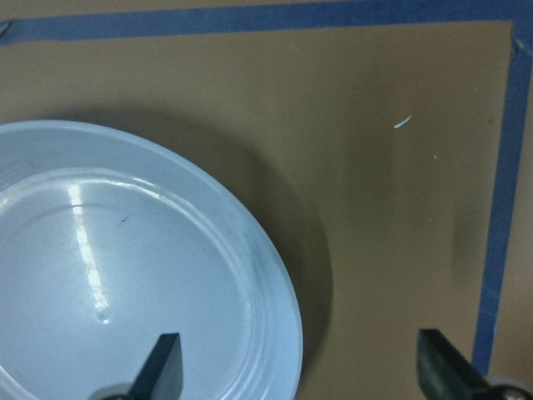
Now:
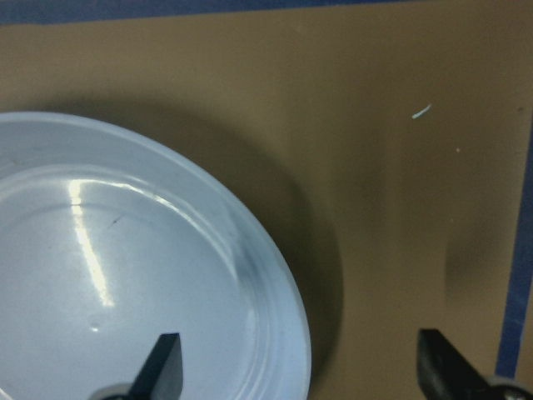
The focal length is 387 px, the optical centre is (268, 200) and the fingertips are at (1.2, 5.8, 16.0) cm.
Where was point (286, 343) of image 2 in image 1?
[280, 332]
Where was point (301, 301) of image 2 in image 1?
[293, 293]
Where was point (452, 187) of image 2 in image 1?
[430, 190]
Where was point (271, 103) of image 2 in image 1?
[267, 114]
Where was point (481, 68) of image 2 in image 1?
[455, 84]
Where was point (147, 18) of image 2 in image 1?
[157, 36]
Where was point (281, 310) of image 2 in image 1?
[275, 302]
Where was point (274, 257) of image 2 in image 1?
[270, 253]
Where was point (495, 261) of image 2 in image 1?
[470, 257]
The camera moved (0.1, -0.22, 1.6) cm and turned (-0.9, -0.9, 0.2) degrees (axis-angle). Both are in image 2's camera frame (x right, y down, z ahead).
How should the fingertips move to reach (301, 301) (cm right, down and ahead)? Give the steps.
In image 1: (293, 293)
Lens distortion: small
Corrected for the turn = (293, 293) rotated by (0.9, 0.9, -0.2) degrees = (299, 287)
Disparity in y = 287 - 301 = -14 px
Pixels from centre = 287 - 200 = 87 px
Depth = (focal length · move down - pixels from centre · move ahead) / disparity = (387 · (-0.22) - 87 · 1.6) / (-14) = (-85.14 - 139.2) / (-14) = -224.34 / (-14) = 16.0 cm
Right of the camera = (x - centre x) · depth / focal length = (301 - 268) · 16.0 / 387 = 1.4 cm
Down from the camera = (y - centre y) · depth / focal length = (301 - 200) · 16.0 / 387 = 4.2 cm
Offset = (right, down, depth) - fingertips = (1.4, 4.2, 16.0) - (1.2, 5.8, 16.0) = (0.2, -1.6, 0.0) cm
Would the fingertips close on that exact spot? maybe
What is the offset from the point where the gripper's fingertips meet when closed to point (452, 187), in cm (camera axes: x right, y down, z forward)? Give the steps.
In image 1: (430, 190)
Lens distortion: small
Corrected for the turn = (430, 190) rotated by (0.9, 0.9, -0.2) degrees = (437, 183)
Disparity in x = 437 - 452 = -15 px
Pixels from centre = 437 - 268 = 169 px
Depth = (focal length · move right - pixels from centre · move ahead) / disparity = (387 · 0.1 - 169 · 1.6) / (-15) = (38.7 - 270.4) / (-15) = -231.7 / (-15) = 15.4 cm
Right of the camera = (x - centre x) · depth / focal length = (452 - 268) · 15.4 / 387 = 7.3 cm
Down from the camera = (y - centre y) · depth / focal length = (187 - 200) · 15.4 / 387 = -0.5 cm
Offset = (right, down, depth) - fingertips = (7.3, -0.5, 15.4) - (1.2, 5.8, 16.0) = (6.1, -6.3, -0.6) cm
Would the fingertips close on that exact spot? no
